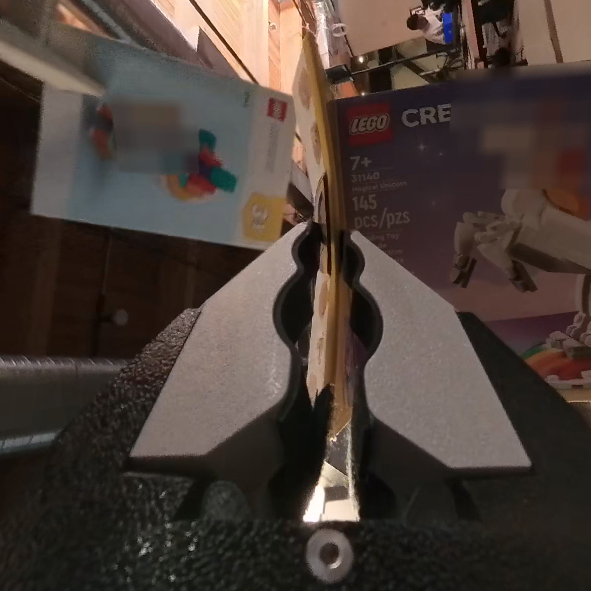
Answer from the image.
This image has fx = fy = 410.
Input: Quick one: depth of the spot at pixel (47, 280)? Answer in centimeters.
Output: 248.4 cm.
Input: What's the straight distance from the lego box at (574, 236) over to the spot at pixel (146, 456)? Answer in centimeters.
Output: 17.8 cm.
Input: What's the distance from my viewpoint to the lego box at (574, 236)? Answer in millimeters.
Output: 162 mm.
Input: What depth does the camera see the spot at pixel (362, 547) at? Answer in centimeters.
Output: 5.2 cm.
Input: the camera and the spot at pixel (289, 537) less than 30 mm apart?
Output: Nope.
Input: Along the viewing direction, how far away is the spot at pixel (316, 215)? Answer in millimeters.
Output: 152 mm.
